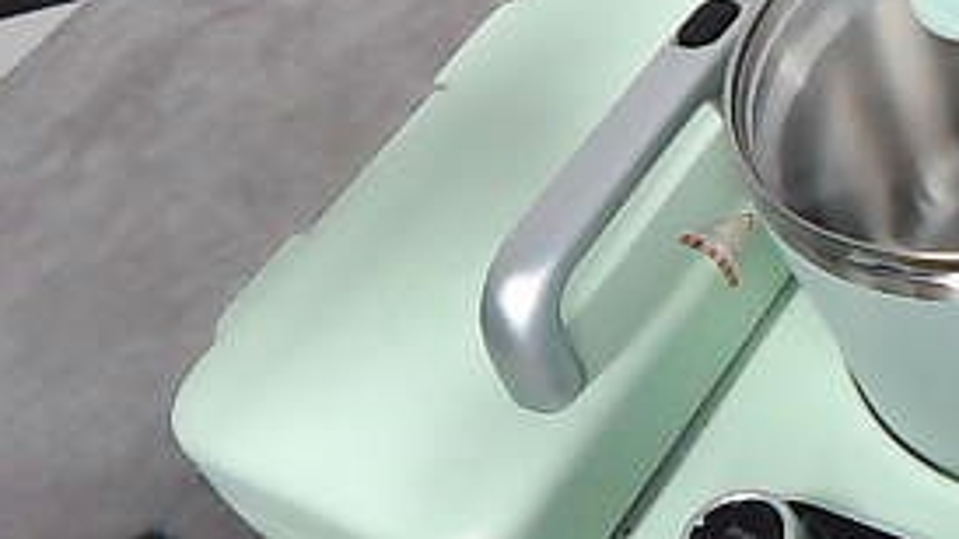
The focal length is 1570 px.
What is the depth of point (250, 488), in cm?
47.8
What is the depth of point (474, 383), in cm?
45.2
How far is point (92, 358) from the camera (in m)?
0.695
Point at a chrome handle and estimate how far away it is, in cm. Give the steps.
Position in the image: (523, 302)
Edges: (507, 391), (662, 46)
Size in the image = √((662 - 507)² + (391 - 46)²) = 378 px
Actual size ≈ 11.0 cm
Distance from the camera = focal length · actual size / size in the image = 1570 · 11.0 / 378 = 45.7 cm
